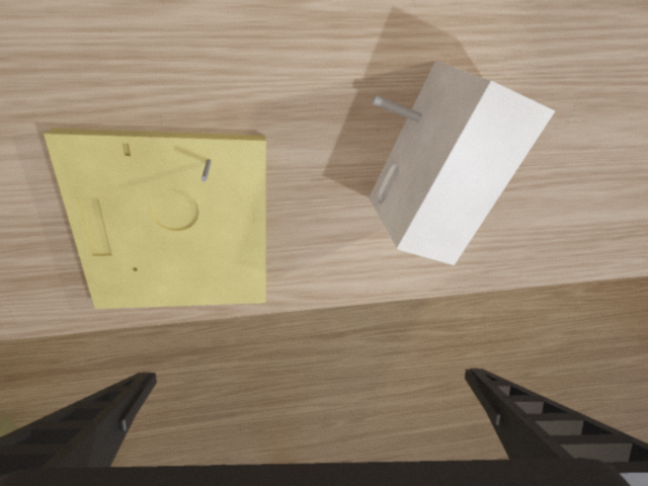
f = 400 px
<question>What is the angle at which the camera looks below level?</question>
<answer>57°.</answer>
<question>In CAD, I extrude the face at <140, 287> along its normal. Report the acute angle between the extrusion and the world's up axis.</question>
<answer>0°.</answer>
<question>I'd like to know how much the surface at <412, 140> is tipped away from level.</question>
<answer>90°.</answer>
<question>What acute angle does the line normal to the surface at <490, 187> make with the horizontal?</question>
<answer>90°.</answer>
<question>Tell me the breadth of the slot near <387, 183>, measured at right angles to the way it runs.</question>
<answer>2 cm.</answer>
